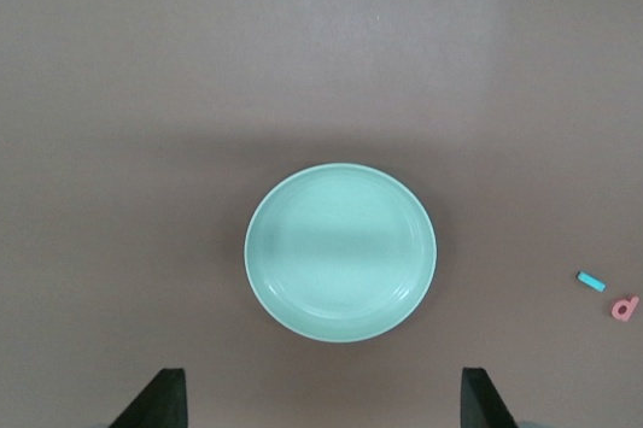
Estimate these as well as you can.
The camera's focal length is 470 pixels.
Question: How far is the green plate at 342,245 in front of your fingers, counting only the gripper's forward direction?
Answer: roughly 343 millimeters

